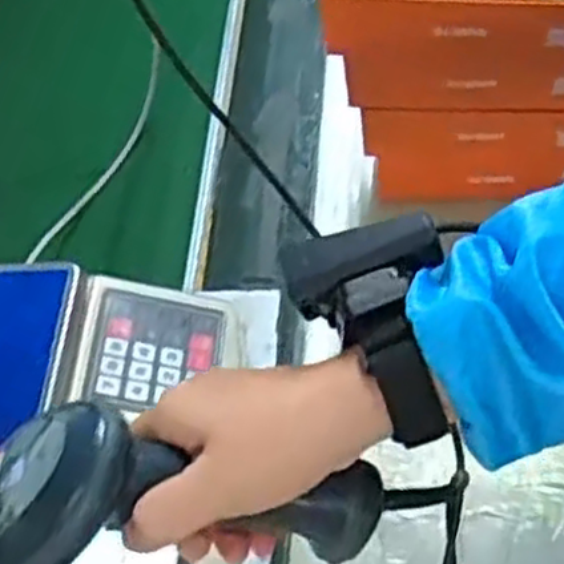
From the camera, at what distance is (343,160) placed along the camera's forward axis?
81.9cm

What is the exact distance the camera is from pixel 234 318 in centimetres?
67.8

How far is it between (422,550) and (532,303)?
12.35 inches

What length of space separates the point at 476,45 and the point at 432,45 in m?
0.029

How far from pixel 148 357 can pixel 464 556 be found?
0.806ft

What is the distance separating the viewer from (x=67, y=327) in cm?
63.7

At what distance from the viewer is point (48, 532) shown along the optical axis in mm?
396

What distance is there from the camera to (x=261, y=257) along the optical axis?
2.570 ft

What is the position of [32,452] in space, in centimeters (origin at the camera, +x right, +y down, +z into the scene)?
(-10.0, 6.8, 39.5)

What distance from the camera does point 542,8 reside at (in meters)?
0.567

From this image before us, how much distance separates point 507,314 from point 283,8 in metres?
0.624

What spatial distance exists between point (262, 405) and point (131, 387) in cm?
25.2

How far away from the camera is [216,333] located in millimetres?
664

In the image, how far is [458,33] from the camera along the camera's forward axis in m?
0.595

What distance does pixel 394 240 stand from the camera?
15.74 inches

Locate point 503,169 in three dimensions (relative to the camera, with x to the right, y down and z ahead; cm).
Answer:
(17.5, -8.9, 72.0)

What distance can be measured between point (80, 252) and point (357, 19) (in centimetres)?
44.4

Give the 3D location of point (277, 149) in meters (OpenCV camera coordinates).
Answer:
(-0.003, -0.117, 0.816)
